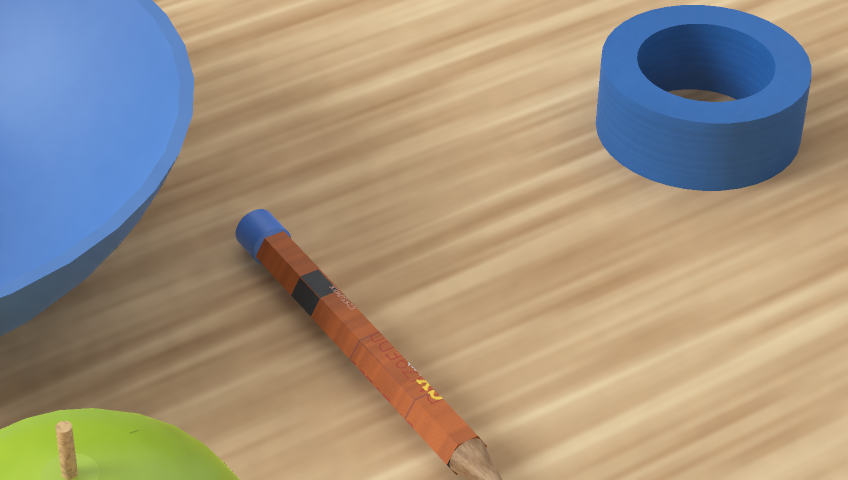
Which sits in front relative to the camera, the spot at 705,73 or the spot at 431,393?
The spot at 431,393

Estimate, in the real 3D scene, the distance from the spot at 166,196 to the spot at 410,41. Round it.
Around 8 cm

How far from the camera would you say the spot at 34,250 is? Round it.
Around 44 cm

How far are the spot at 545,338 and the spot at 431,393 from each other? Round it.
Around 4 cm

